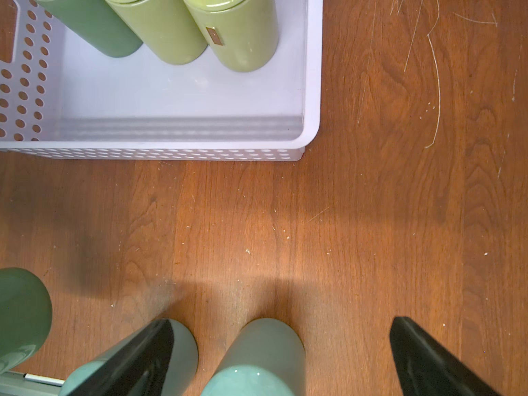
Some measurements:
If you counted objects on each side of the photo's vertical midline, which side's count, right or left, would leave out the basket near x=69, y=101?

right

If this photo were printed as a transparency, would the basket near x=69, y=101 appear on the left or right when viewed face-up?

left

